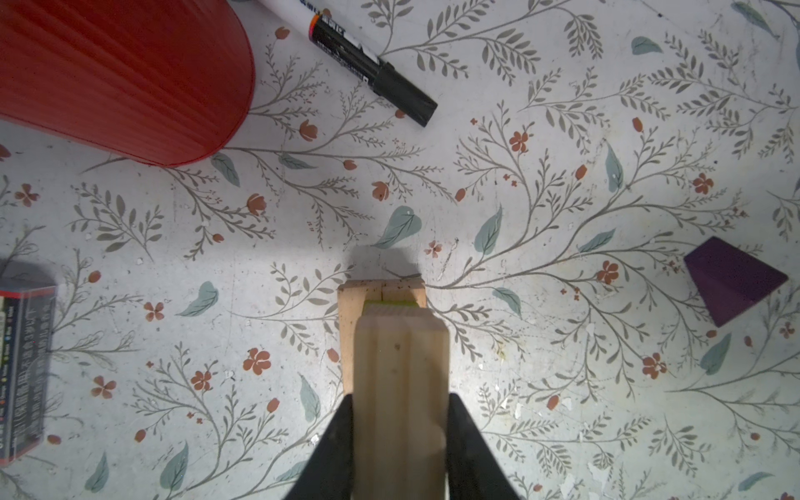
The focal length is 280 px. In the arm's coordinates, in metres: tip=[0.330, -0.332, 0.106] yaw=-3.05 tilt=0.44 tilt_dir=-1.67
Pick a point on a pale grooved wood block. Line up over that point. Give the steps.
Pale grooved wood block: at (401, 353)
Where the gripper would land: (398, 412)
Error right in the picture ~ 0.000 m
Error up in the picture ~ 0.023 m
Picture right, in the arm's axes = (cos(yaw), sin(yaw)) = (cos(-3.05), sin(-3.05)) = (-0.996, -0.091)
Picture up, in the arm's axes = (-sin(yaw), cos(yaw)) = (0.091, -0.996)
Move = error right * picture right + error up * picture up = 0.000 * (-0.996, -0.091) + 0.023 * (0.091, -0.996) = (0.002, -0.023) m
Target = tip + move = (0.330, -0.332) + (0.002, -0.023) = (0.332, -0.355) m
Distance to move = sqrt(0.002**2 + (-0.023)**2) = 0.023 m
Lined up before the move (within 0.02 m)? 0.023 >= 0.02, so no
